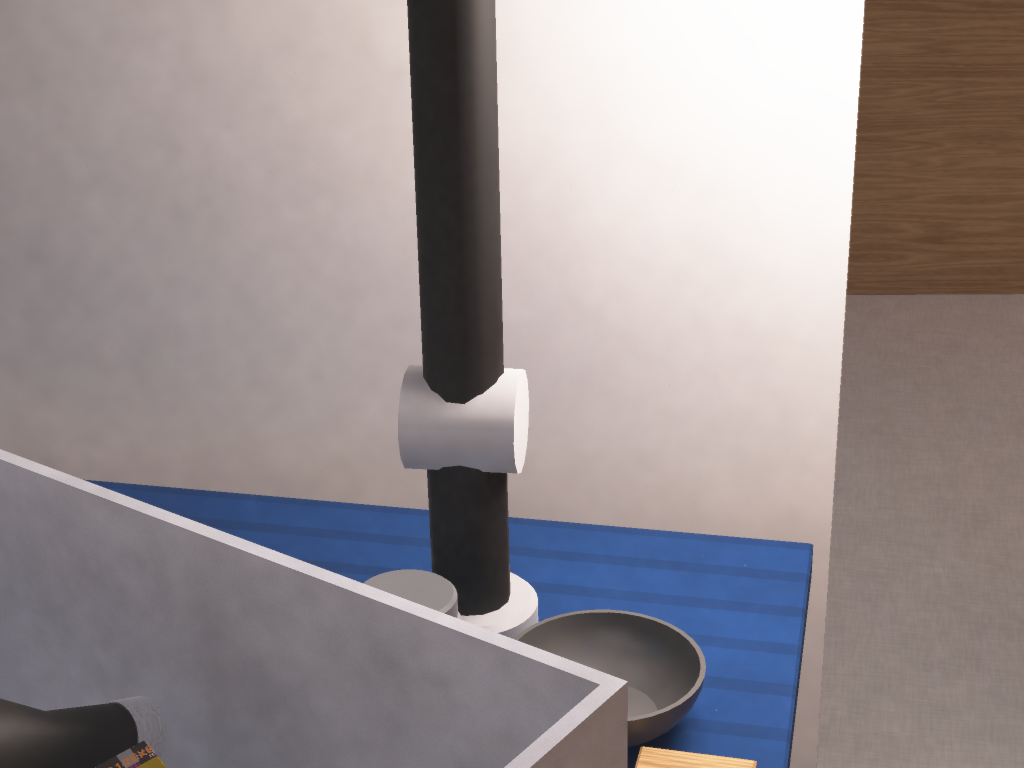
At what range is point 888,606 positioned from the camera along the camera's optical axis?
2183mm

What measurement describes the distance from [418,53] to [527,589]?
0.34 m

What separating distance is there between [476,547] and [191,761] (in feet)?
0.84

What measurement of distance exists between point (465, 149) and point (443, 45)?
0.186ft

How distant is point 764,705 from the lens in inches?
36.40

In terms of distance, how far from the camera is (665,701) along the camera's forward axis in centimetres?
91.7

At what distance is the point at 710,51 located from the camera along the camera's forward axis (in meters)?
1.08

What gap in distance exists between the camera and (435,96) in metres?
0.84

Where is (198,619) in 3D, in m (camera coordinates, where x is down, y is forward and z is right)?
(0.103, 0.692, -0.137)

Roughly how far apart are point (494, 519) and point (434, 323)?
0.421ft

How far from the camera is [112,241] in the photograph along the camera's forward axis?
4.092ft

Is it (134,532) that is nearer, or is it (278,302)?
(134,532)

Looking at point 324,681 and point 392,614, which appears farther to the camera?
point 324,681

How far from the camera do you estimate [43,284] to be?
4.190 ft

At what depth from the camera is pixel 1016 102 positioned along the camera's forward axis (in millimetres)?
3161

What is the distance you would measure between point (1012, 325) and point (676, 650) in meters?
2.41

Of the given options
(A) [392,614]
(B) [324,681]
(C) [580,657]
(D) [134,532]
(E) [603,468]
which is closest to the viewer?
(A) [392,614]

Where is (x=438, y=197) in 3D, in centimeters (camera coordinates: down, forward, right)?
(-10.2, 86.1, -4.0)

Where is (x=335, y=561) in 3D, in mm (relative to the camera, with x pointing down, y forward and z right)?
(123, 1094, -122)

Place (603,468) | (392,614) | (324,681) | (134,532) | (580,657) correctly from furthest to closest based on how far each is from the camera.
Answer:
(603,468)
(580,657)
(134,532)
(324,681)
(392,614)

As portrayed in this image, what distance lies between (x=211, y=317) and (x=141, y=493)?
0.15 m

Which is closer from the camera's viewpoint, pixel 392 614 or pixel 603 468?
pixel 392 614

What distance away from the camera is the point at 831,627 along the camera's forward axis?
7.011ft
